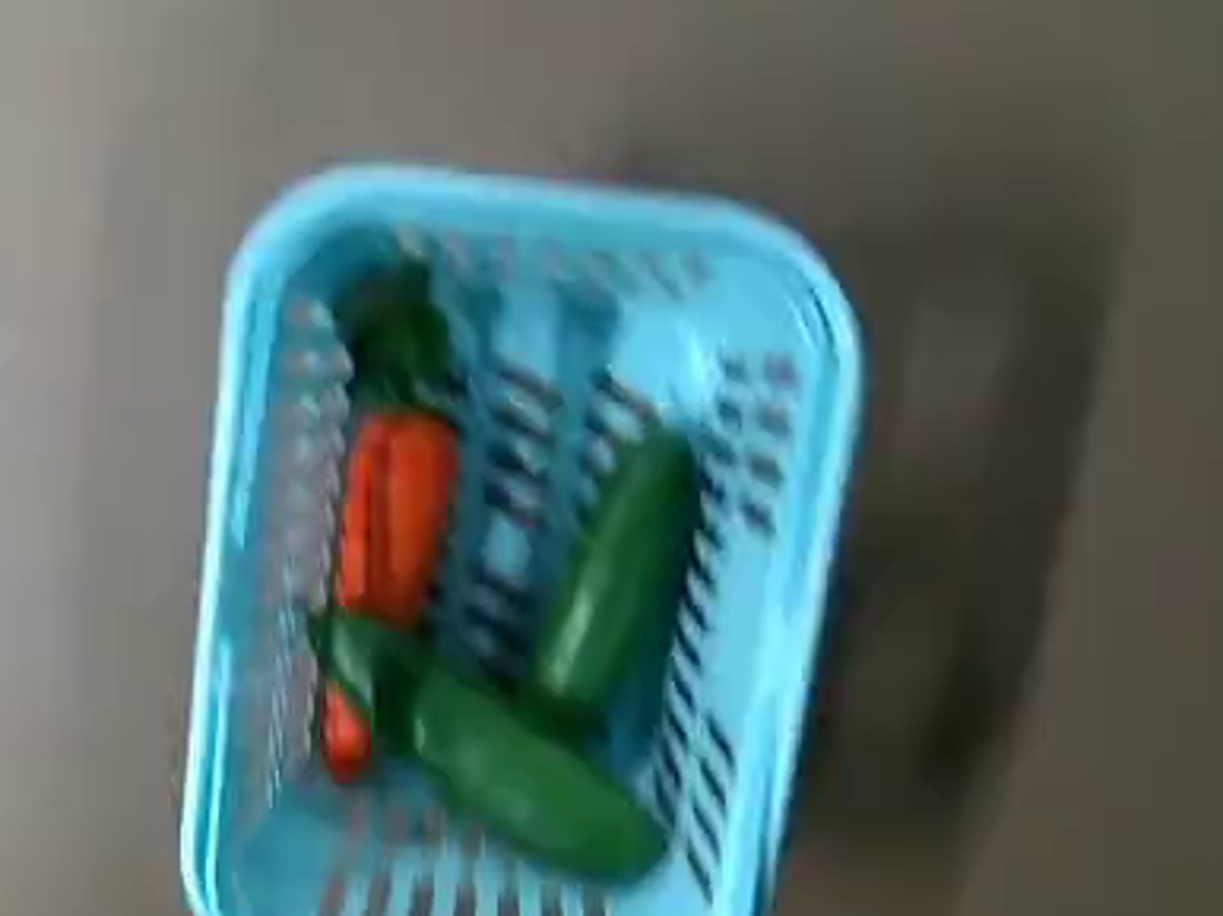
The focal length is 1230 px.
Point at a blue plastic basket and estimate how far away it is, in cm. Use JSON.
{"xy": [606, 309], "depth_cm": 52.7}
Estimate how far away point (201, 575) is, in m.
0.556
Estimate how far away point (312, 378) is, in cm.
46.1
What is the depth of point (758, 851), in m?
0.404
